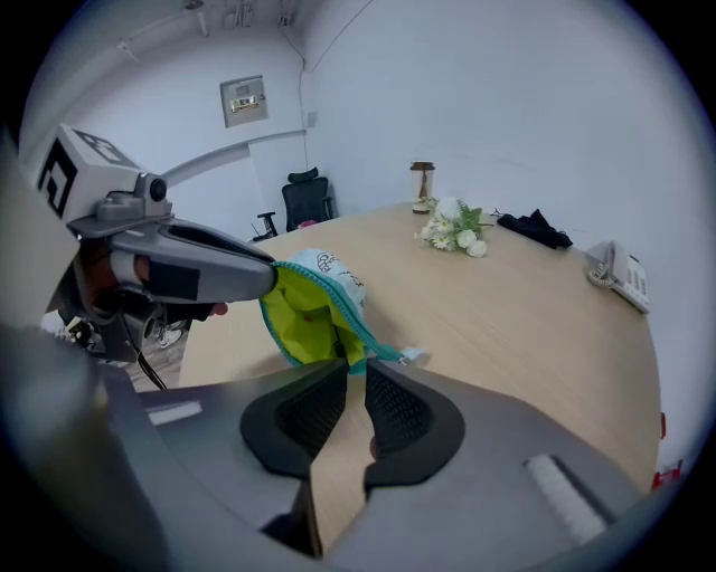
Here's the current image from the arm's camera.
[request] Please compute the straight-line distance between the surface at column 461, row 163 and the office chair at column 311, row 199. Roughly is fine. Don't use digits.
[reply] One thousand five hundred eighty-nine millimetres.
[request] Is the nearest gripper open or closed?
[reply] Slightly open
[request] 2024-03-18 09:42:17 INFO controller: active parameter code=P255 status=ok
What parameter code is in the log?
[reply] P255
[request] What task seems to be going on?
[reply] Two grippers seem to be handling a small fabric pouch, holding it open above the table.
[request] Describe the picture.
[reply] Two grippers are at a light wooden table with a teal-edged pouch with a yellow-green lining, white flowers, a cup, a black cloth item and a telephone, with a black office chair behind.
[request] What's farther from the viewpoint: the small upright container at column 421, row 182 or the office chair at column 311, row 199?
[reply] The office chair.
